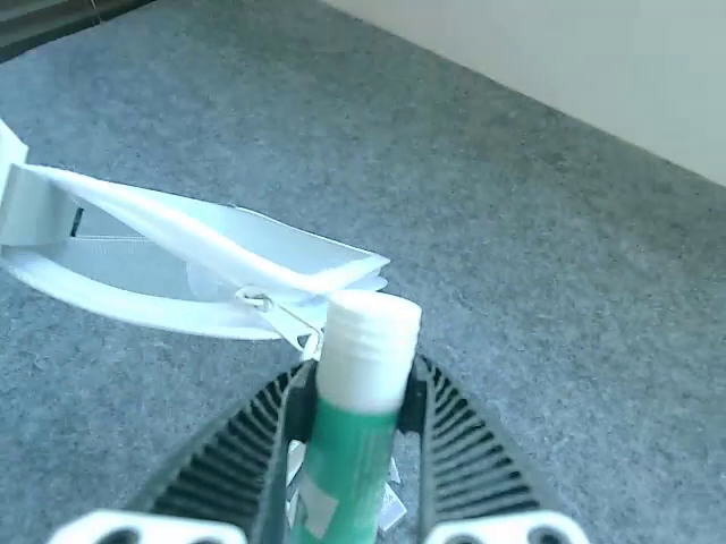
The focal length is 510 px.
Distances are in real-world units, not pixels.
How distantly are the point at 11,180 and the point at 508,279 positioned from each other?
0.29m

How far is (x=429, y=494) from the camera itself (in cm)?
8.4

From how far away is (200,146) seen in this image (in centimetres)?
45.4

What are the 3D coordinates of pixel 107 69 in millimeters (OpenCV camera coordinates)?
(-278, -210, 531)

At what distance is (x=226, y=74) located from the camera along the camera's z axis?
52.3cm

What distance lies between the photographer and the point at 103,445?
292 millimetres

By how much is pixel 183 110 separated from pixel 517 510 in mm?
494

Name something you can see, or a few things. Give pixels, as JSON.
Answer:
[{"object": "pouch", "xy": [171, 261]}]

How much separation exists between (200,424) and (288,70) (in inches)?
14.72

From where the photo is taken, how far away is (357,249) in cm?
35.8

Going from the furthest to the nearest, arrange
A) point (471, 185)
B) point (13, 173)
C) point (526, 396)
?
point (471, 185) → point (526, 396) → point (13, 173)

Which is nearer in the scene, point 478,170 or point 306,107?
point 478,170

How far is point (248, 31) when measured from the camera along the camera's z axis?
0.57 meters

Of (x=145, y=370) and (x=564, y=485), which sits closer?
(x=564, y=485)

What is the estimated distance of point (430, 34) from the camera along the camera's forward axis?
539 millimetres

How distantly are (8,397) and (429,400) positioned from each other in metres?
0.31

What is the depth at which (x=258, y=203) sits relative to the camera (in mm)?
411

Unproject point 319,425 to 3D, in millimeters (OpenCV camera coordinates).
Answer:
(-13, 35, 118)
